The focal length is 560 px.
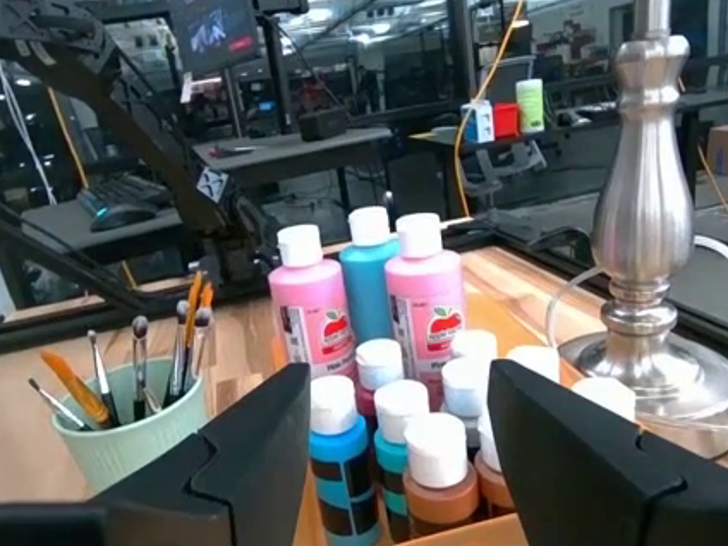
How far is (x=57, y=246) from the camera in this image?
77.5cm

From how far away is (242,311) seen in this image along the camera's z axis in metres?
0.718

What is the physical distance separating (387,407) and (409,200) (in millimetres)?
2965

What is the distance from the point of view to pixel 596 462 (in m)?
0.067

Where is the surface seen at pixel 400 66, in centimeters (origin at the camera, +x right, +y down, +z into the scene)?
(23.5, -132.8, 360.7)

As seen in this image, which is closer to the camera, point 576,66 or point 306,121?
point 306,121

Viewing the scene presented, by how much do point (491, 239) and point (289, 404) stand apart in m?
0.767

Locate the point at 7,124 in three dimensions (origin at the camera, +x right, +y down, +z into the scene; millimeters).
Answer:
(-2108, -877, 3249)

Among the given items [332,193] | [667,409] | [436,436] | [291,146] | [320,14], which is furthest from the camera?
[320,14]

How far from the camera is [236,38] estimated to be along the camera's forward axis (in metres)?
1.271

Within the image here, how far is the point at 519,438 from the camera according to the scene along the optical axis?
0.294ft

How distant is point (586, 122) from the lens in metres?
2.602

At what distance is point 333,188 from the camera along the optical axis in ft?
10.323

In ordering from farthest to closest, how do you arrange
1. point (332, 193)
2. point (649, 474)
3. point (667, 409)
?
point (332, 193) > point (667, 409) > point (649, 474)

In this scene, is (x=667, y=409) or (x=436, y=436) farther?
(x=667, y=409)

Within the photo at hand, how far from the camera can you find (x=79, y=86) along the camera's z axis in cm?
52.7

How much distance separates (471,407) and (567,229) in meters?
0.507

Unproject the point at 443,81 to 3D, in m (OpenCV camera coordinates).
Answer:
(0.517, -1.242, 3.649)

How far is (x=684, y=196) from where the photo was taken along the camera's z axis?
0.333m

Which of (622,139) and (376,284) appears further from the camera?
(376,284)

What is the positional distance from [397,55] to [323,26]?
0.500m

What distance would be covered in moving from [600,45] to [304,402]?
412.2 cm

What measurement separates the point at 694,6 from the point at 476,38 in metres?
1.970
